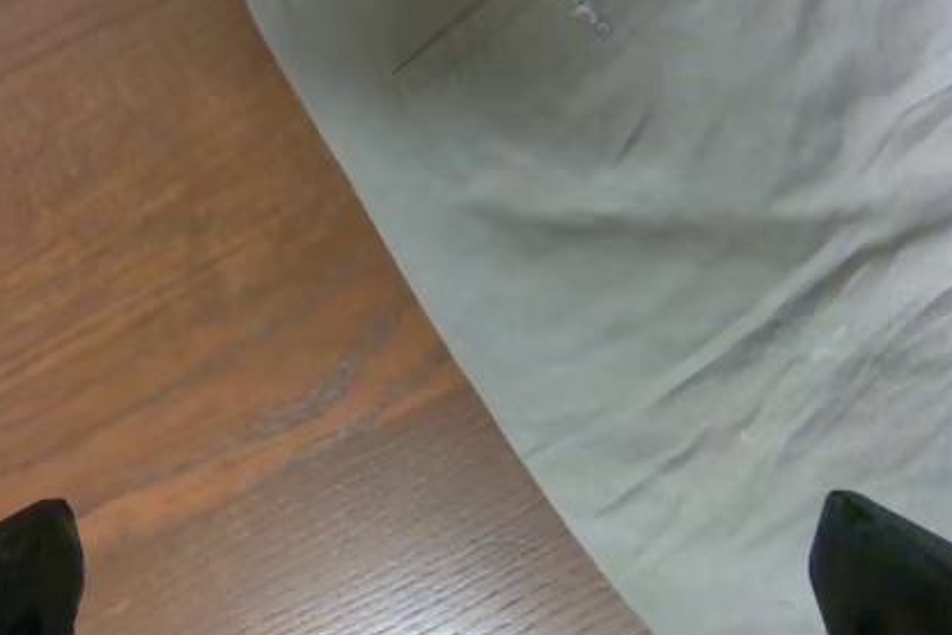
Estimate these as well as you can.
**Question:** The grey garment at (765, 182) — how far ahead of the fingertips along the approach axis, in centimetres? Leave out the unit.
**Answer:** 17.2

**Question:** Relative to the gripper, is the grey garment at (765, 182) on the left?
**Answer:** No

